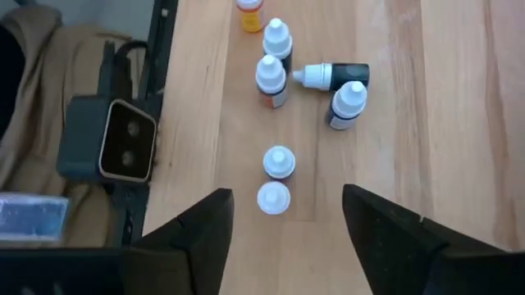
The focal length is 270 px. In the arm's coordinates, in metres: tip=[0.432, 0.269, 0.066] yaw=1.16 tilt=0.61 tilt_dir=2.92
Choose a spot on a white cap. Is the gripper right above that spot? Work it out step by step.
White cap: at (274, 192)
Where the gripper would land: (291, 198)
Error right in the image ≈ -0.009 m
Error up in the image ≈ 0.003 m
Image right, in the arm's axes = (cos(yaw), sin(yaw)) = (cos(1.16), sin(1.16)) = (0.399, 0.917)
Image up, in the arm's axes = (-sin(yaw), cos(yaw)) = (-0.917, 0.399)
Move = error right × image right + error up × image up = -0.009 × (0.399, 0.917) + 0.003 × (-0.917, 0.399) = (-0.006, -0.007) m
Goal = tip + move = (0.432, 0.269) + (-0.006, -0.007) = (0.426, 0.262) m
Distance to move = √((-0.006)² + (-0.007)²) = 0.009 m
Lined up (within 0.02 m)? 0.009 < 0.02, so yes
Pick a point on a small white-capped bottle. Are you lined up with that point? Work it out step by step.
Small white-capped bottle: at (277, 42)
Where the gripper would land: (291, 198)
Error right in the image ≈ -0.007 m
Error up in the image ≈ 0.088 m
Image right, in the arm's axes = (cos(yaw), sin(yaw)) = (cos(1.16), sin(1.16)) = (0.399, 0.917)
Image up, in the arm's axes = (-sin(yaw), cos(yaw)) = (-0.917, 0.399)
Move = error right × image right + error up × image up = -0.007 × (0.399, 0.917) + 0.088 × (-0.917, 0.399) = (-0.083, 0.029) m
Goal = tip + move = (0.432, 0.269) + (-0.083, 0.029) = (0.349, 0.298) m
Distance to move = √((-0.083)² + 0.029²) = 0.088 m
Lined up (within 0.02 m)? 0.088 ≥ 0.02, so no
